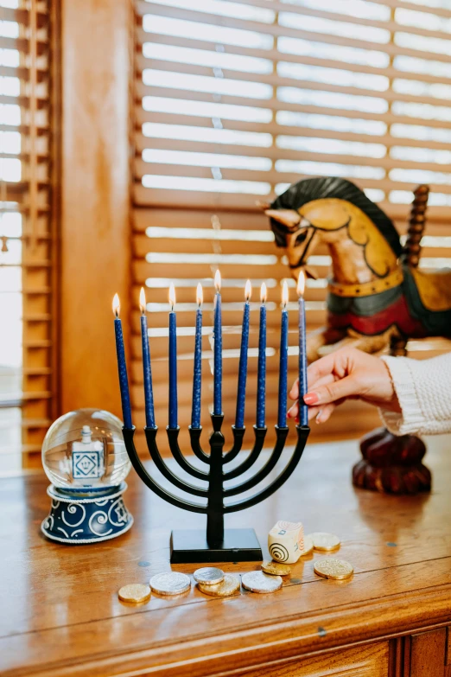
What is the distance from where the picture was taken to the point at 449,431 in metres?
1.10

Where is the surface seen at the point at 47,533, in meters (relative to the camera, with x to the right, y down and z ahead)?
(-0.27, 0.30, 0.98)

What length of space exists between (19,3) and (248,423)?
1.08m

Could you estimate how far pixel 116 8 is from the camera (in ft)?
4.55

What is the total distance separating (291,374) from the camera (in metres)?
1.66

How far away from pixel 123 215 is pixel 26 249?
227mm

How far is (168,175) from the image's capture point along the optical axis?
58.4 inches

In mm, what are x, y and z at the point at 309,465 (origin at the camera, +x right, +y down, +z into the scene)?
(185, 279, 1407)

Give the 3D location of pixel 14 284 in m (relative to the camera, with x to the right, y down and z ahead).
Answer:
(-0.46, -0.12, 1.40)

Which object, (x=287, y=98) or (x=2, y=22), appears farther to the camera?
(x=287, y=98)

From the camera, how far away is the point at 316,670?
2.61 feet

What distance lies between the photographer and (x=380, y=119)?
167 cm

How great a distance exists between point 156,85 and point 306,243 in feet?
1.81

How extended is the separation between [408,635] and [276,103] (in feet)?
3.96

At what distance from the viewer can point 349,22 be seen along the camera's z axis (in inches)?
63.8

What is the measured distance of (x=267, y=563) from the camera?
913 millimetres

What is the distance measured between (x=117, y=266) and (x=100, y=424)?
0.55 m

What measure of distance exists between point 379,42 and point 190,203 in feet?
2.22

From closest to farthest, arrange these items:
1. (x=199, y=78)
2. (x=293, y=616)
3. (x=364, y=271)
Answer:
(x=293, y=616) → (x=364, y=271) → (x=199, y=78)

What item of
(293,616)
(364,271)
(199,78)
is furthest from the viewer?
(199,78)

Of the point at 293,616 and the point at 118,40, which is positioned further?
the point at 118,40

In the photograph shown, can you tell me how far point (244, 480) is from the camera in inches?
49.5
